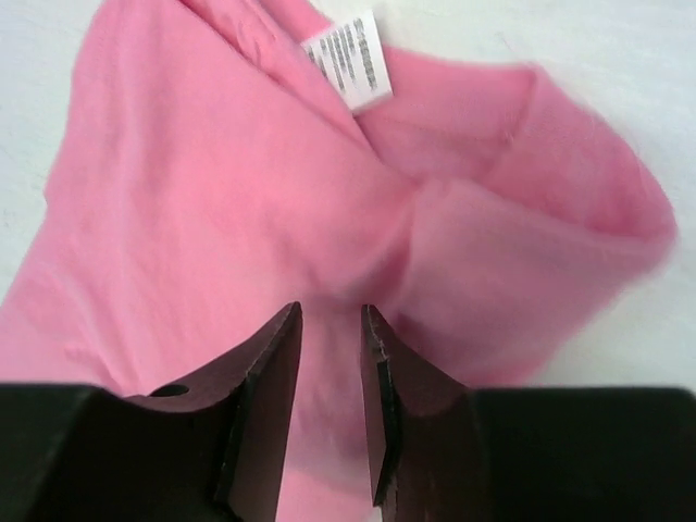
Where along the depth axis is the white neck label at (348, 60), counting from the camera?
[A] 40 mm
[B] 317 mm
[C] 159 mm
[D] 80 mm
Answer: [C]
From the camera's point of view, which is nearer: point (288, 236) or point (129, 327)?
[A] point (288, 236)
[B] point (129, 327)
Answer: [A]
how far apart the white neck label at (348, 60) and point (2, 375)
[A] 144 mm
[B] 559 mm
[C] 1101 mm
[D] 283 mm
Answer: [D]
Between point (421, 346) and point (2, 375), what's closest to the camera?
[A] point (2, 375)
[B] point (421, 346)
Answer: [B]
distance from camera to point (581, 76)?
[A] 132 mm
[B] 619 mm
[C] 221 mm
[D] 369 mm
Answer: [A]
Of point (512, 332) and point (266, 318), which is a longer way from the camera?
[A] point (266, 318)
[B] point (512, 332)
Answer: [A]
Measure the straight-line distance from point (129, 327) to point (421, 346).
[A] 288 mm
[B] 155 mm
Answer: [B]
